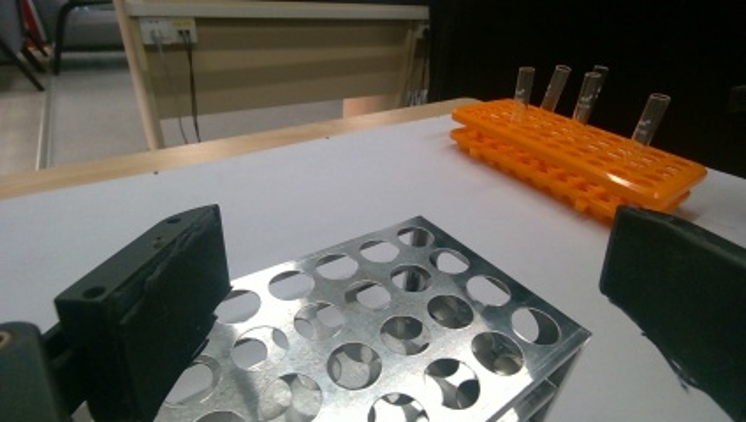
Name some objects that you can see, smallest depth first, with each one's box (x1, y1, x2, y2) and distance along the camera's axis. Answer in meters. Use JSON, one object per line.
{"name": "metal test tube rack", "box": [157, 218, 589, 422], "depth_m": 0.149}
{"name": "orange test tube rack", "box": [450, 100, 707, 223], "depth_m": 0.354}
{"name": "wooden desk", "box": [0, 100, 746, 422], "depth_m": 0.363}
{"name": "glass test tube", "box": [514, 67, 535, 107], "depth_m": 0.389}
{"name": "glass test tube", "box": [540, 65, 572, 113], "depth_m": 0.396}
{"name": "glass test tube", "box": [574, 72, 602, 125], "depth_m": 0.397}
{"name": "wooden desk", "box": [114, 0, 428, 149], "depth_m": 1.473}
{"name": "gray chair", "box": [33, 0, 123, 74], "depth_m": 3.095}

